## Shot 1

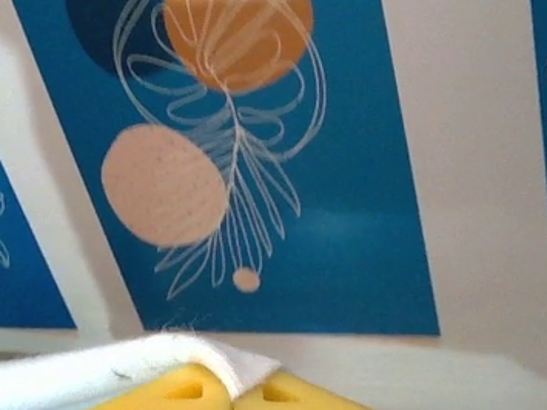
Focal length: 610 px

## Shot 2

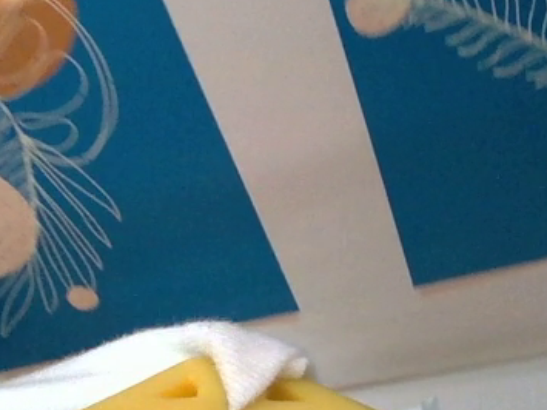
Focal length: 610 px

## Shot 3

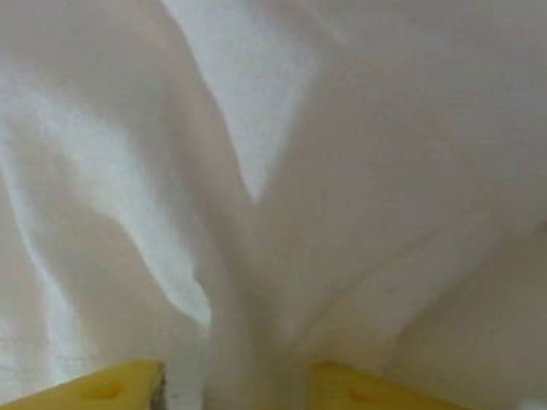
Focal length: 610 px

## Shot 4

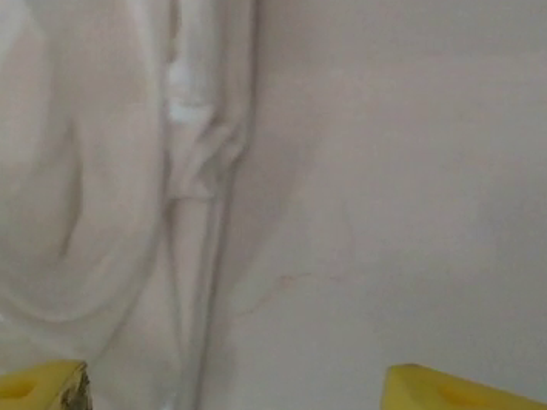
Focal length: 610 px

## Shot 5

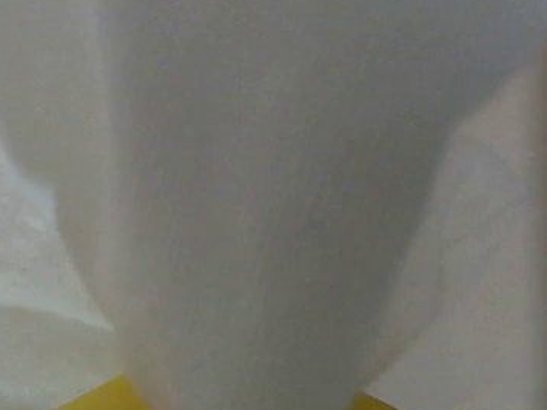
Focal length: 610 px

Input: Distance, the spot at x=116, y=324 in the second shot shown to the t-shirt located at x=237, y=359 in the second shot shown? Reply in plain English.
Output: They're about 64.1 centimetres apart.
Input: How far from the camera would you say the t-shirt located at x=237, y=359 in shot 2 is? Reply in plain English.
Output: 8.7 centimetres.
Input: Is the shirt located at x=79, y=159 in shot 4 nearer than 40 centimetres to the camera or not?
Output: Yes
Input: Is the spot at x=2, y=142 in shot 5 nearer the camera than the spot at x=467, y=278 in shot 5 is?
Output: Yes
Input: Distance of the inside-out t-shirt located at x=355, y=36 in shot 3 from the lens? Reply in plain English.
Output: The inside-out t-shirt located at x=355, y=36 in shot 3 sits about 8.6 centimetres away.
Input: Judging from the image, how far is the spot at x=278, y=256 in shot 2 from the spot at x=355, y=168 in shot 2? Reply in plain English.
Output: 12.8 centimetres
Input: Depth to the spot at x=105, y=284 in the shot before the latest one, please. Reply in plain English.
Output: Close to 20.7 centimetres.
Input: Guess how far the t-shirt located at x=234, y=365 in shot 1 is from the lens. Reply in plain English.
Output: Its depth is about 8.7 centimetres.
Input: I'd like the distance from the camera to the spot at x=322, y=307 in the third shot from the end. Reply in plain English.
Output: Depth: 9.2 centimetres.
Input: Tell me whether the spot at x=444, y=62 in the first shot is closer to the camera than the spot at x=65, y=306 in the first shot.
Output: Yes
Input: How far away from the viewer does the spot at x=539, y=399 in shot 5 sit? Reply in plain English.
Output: I'd estimate 24.7 centimetres.
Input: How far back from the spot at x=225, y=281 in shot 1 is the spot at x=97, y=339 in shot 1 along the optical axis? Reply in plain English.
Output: 13.5 centimetres behind.
